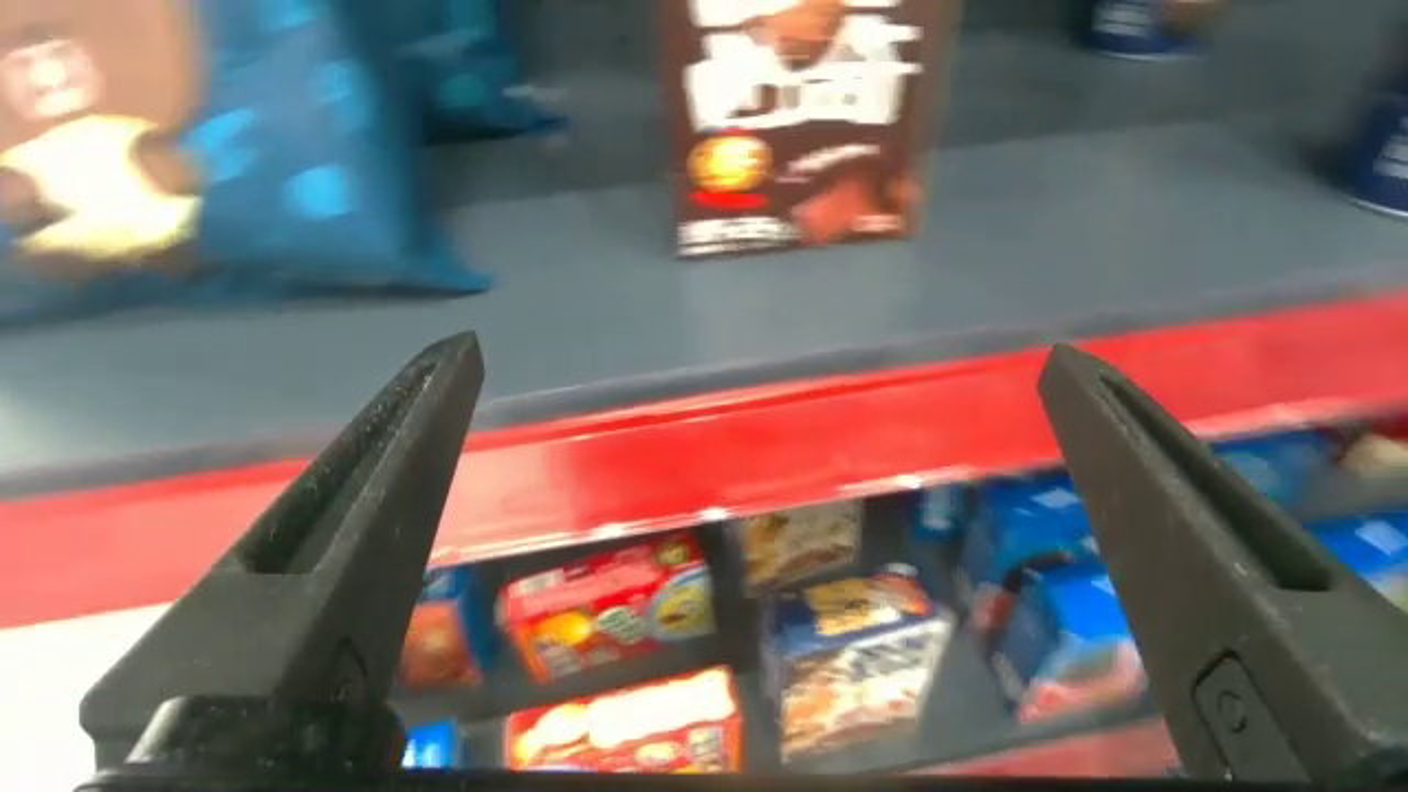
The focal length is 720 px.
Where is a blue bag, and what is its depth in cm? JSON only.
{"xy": [212, 185], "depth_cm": 24.1}
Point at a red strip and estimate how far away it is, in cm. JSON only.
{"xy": [755, 449], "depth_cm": 25.4}
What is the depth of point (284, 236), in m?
0.253
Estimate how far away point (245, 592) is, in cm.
7.4
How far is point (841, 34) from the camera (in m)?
0.235
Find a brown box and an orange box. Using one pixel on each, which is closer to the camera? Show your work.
Brown box: at (804, 78), depth ~ 24.4 cm
Orange box: at (656, 727), depth ~ 48.1 cm
Comparison: 24.4 < 48.1
Answer: brown box
